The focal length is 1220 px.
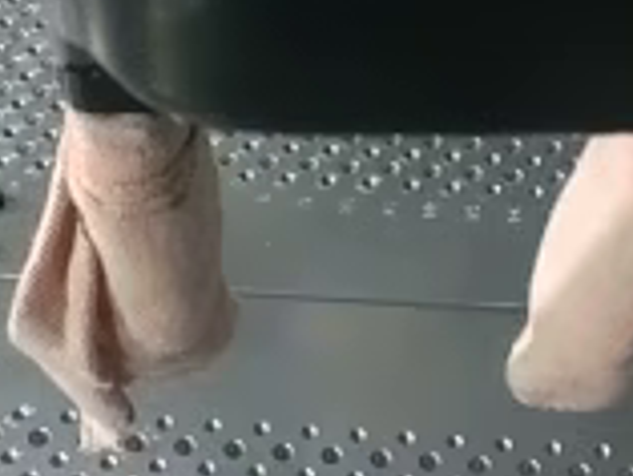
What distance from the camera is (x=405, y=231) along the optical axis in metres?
0.571

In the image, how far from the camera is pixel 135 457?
494 mm

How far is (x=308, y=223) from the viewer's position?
0.572 m

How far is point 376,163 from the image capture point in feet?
1.960

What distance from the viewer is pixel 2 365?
52.2 centimetres

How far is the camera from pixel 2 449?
1.625ft

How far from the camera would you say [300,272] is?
0.555 metres

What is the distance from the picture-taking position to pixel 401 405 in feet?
1.674

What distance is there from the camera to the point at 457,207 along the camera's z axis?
1.904 feet
